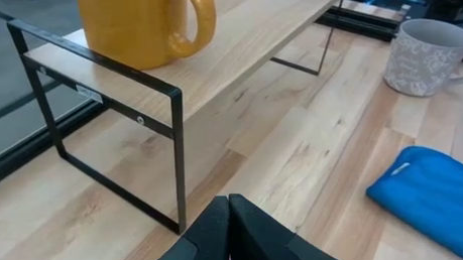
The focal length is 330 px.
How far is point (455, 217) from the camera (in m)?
0.356
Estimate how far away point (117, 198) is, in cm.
38.8
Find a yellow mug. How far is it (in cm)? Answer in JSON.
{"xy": [130, 2], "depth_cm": 25.8}
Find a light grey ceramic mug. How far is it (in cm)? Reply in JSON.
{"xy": [431, 46], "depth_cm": 47.4}
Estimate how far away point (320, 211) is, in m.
0.377
